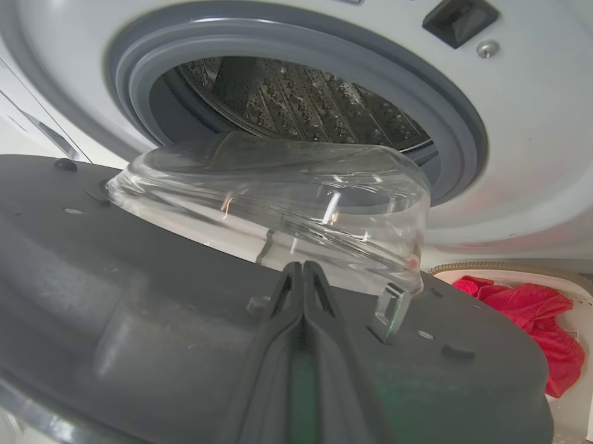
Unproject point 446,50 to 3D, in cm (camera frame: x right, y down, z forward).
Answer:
(7.1, -8.1, 14.2)

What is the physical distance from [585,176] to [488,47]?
0.482 ft

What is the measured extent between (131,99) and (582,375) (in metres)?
0.594

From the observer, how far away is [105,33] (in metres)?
0.178

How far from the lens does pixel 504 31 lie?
0.404ft

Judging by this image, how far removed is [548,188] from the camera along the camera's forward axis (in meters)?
0.244

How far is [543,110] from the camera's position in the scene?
16.4 cm

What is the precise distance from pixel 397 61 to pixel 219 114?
0.283 m

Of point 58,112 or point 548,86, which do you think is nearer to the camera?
point 548,86

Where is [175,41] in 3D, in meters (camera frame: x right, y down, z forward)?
(-0.070, -0.104, 0.172)

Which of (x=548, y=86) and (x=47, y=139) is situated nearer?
(x=548, y=86)

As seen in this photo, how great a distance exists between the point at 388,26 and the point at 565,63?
0.079 meters

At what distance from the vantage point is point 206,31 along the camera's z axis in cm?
16.0

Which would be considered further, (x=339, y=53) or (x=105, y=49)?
(x=105, y=49)

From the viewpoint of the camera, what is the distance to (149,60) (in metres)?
0.189

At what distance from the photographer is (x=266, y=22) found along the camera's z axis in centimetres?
14.7

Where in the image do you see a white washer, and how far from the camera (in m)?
(541, 148), 0.200 m

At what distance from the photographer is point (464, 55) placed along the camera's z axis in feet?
0.465
